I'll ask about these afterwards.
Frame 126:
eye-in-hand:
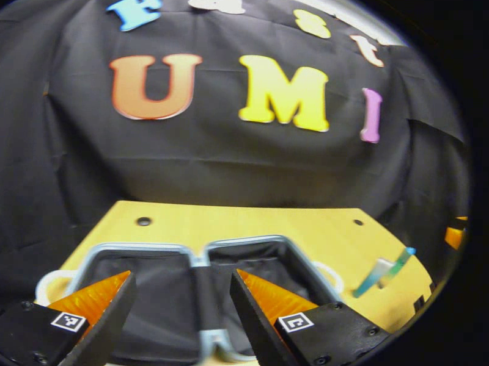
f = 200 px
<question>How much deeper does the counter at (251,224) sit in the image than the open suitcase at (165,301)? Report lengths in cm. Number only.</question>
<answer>35.9</answer>
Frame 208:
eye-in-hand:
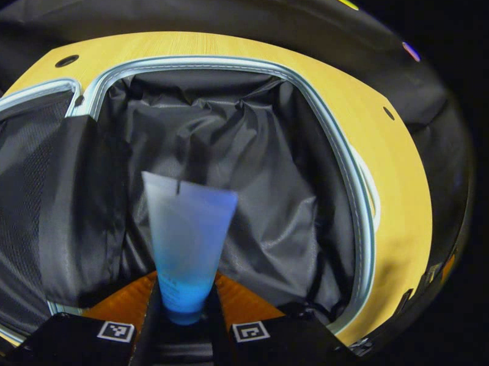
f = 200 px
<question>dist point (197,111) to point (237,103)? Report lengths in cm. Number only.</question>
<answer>5.0</answer>
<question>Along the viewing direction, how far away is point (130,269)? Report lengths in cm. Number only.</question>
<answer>11.6</answer>
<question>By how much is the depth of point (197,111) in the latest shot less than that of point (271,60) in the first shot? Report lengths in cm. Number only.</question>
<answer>35.8</answer>
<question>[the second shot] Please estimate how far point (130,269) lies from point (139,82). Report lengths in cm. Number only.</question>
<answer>19.6</answer>
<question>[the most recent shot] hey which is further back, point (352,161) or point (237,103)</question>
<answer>point (237,103)</answer>
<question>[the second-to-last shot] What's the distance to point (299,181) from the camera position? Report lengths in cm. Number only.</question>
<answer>71.1</answer>
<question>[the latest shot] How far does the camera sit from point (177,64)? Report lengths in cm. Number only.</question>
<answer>14.5</answer>
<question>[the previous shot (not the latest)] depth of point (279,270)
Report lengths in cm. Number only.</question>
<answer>38.1</answer>
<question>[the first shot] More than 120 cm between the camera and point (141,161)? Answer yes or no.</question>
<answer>no</answer>
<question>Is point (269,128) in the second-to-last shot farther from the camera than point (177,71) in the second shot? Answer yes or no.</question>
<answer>yes</answer>
